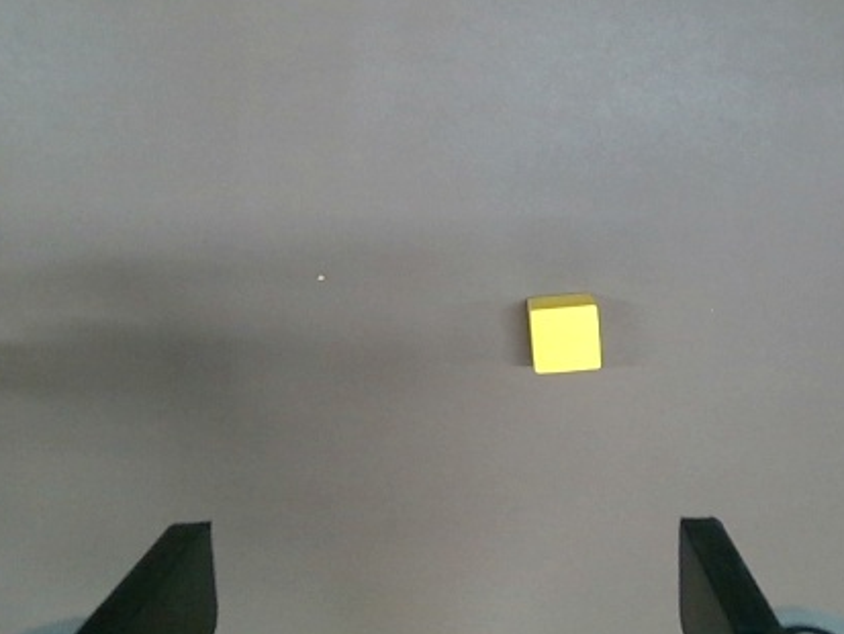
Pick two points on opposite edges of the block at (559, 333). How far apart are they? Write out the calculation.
Actual size: about 5.4 cm
Opposite edges: (528, 336), (601, 331)
Size in the image = sqrt((601 - 528)^2 + (336 - 331)^2) = 73 px
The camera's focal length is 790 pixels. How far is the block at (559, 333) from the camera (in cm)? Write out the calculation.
Depth = focal length * actual size / size in the image = 790 * 5.4 / 73 = 58.4 cm
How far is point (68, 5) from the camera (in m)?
0.60
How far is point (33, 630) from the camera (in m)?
0.67
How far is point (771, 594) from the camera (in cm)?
66.4
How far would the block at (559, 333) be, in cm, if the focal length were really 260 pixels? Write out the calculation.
Depth = focal length * actual size / size in the image = 260 * 5.4 / 73 = 19.2 cm
